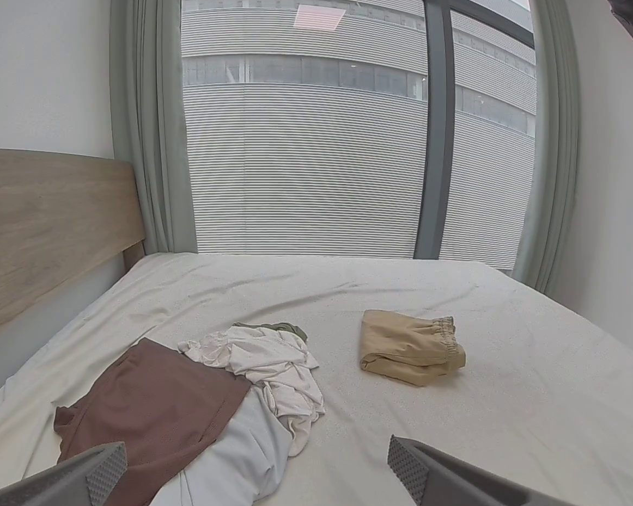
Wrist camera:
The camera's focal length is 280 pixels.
From where this photo was taken, how far away is the point at (61, 170)?
Answer: 62.3 cm
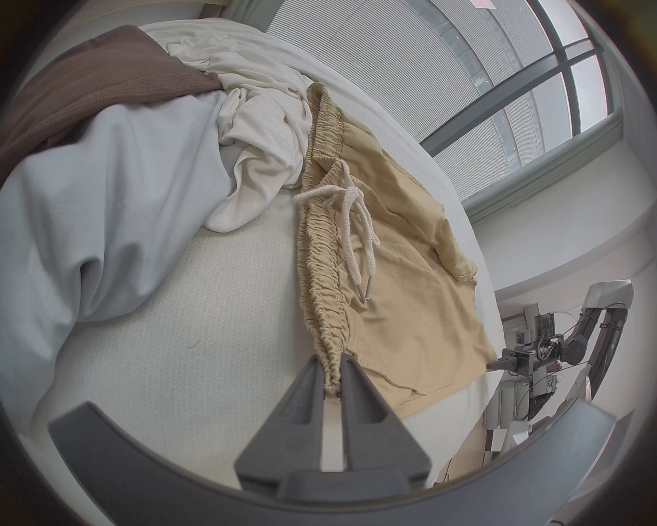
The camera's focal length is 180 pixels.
From where this photo was taken, how far away is the point at (377, 206)?
Answer: 18.4 cm
